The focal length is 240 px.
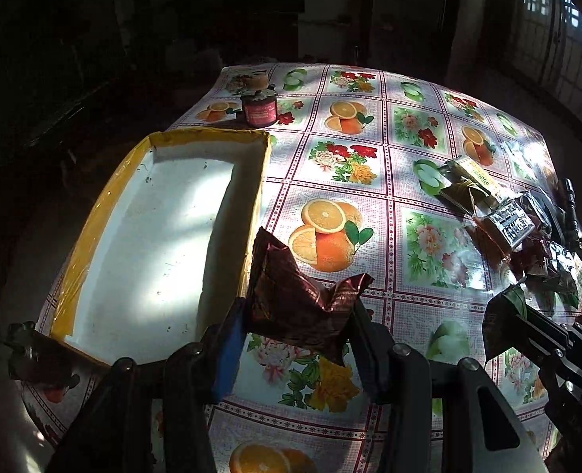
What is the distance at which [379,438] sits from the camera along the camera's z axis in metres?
0.125

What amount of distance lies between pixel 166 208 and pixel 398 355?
0.279 m

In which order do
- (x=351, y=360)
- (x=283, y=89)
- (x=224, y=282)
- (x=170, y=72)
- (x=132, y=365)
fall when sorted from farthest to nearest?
(x=170, y=72), (x=283, y=89), (x=224, y=282), (x=351, y=360), (x=132, y=365)

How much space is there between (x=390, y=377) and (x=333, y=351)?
37 mm

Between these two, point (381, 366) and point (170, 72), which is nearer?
point (381, 366)

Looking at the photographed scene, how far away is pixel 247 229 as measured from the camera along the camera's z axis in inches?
9.64

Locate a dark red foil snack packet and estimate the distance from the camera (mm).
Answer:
(294, 298), 97 mm

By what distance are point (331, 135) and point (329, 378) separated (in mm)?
327

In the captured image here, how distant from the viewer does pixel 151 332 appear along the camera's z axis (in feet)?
0.585

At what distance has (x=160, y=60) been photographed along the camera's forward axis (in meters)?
1.833

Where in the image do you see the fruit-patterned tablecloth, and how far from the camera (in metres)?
(338, 234), 0.239 metres

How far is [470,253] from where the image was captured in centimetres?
21.8

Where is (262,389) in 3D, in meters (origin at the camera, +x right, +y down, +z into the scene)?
(-0.022, 0.114, 0.156)

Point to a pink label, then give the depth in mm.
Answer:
[258, 108], 341 mm

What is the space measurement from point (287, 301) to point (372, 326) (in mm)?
36

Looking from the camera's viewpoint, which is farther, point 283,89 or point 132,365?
point 283,89

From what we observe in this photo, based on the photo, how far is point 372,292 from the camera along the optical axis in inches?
7.91

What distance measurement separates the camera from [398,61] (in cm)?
154.7

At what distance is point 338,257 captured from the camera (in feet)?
0.733

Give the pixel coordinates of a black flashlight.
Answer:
(571, 215)

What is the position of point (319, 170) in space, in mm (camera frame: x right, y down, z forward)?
(36, -84, 299)
